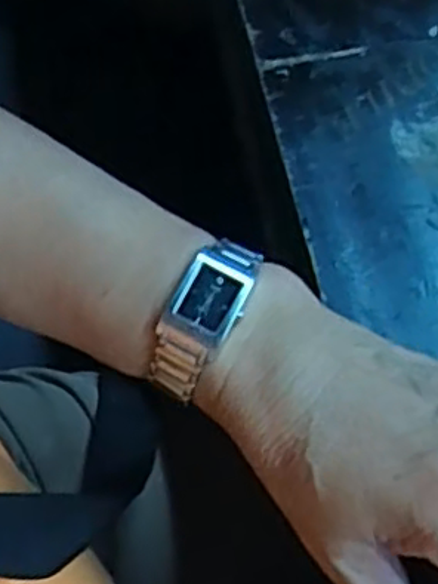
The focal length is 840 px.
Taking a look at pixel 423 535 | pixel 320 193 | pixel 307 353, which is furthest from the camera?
pixel 320 193

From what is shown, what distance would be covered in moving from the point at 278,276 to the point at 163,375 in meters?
0.051

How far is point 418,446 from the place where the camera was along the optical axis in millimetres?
242

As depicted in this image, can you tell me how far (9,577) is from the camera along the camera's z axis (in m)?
0.308

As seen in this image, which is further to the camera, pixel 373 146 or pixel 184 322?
pixel 373 146

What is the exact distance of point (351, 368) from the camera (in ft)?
0.875

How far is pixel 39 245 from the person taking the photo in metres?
0.277

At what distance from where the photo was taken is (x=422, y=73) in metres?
0.373

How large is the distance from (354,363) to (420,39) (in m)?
0.181

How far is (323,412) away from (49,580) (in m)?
0.134

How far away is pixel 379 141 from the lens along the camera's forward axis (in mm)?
362

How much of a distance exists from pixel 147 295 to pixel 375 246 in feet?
0.372

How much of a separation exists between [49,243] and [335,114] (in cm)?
15.1

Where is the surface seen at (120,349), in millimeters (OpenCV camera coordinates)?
(-33, 19, 286)

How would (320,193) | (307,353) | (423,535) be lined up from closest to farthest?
(423,535)
(307,353)
(320,193)

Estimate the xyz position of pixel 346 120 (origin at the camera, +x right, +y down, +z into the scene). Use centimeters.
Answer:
(5.5, -7.4, 36.4)

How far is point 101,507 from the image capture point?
34.3 cm

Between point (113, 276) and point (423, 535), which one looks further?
point (113, 276)

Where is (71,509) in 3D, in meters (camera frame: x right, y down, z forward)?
(-0.058, 0.085, 0.333)

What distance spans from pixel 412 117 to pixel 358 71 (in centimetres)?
3.2

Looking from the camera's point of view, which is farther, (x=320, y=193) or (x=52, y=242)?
(x=320, y=193)

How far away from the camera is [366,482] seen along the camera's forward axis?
0.243m

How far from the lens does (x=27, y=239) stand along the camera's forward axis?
276 millimetres
